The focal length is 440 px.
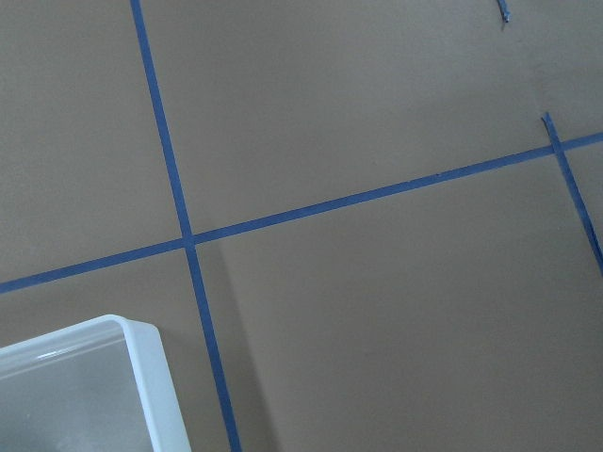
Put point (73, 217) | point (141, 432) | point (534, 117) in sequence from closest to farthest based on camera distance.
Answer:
point (141, 432) < point (73, 217) < point (534, 117)

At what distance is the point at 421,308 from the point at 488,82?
254 mm

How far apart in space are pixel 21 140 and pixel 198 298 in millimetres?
248

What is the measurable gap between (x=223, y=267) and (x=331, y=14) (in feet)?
0.984

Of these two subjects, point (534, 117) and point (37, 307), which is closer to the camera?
point (37, 307)

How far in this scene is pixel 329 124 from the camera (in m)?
0.461

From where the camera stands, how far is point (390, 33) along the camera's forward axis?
0.480m

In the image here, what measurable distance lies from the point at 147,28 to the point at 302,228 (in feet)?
0.908

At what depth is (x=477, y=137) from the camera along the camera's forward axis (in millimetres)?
462

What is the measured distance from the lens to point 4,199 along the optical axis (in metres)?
0.439

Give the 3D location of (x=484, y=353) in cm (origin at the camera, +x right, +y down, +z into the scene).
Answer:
(17.7, 12.1, 42.4)

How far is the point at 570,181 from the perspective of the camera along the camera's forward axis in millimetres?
456

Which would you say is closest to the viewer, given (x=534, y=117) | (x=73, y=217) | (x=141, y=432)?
(x=141, y=432)

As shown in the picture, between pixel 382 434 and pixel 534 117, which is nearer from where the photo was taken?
pixel 382 434

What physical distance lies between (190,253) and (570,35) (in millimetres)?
476

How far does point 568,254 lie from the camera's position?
44.2cm

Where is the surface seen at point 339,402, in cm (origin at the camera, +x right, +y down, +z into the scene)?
(3.6, 16.4, 41.3)

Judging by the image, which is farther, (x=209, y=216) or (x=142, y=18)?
(x=142, y=18)

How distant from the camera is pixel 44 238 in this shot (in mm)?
433

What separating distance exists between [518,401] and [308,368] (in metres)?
0.203

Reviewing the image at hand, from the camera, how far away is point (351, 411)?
0.412 m

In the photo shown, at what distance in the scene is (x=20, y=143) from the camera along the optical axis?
0.449 metres

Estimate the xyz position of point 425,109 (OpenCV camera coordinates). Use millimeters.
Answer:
(131, -126, 466)
